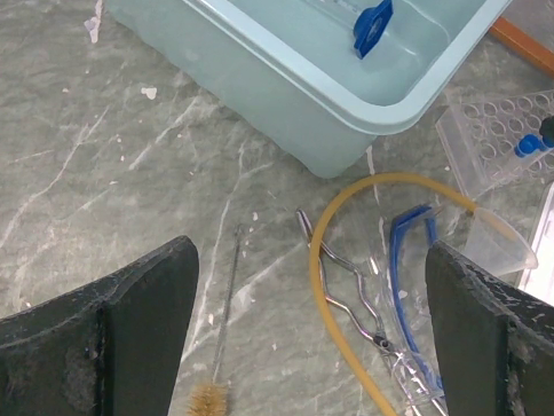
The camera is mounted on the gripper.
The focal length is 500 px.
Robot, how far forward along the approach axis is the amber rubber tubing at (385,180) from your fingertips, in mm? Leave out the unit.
185
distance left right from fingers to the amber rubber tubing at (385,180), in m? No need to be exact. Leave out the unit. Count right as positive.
+0.05
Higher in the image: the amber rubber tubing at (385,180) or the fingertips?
the amber rubber tubing at (385,180)
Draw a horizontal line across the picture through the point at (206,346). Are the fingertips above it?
yes
